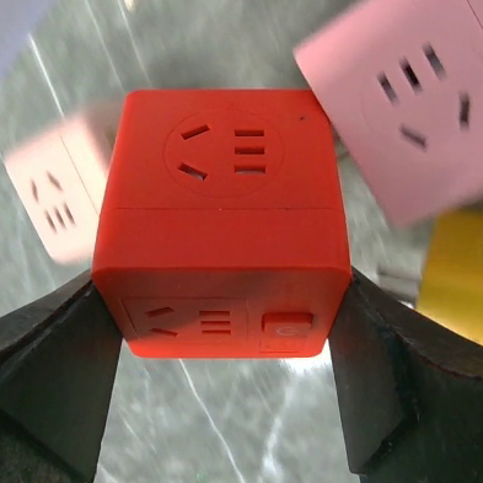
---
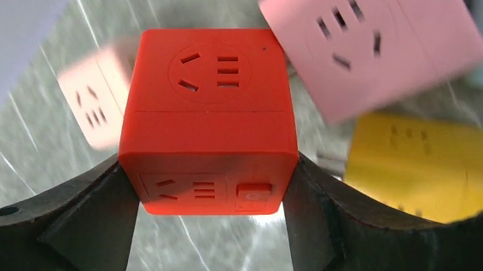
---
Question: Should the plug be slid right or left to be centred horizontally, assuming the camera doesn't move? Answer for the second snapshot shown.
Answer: Left

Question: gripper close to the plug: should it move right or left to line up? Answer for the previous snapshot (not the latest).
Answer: Right

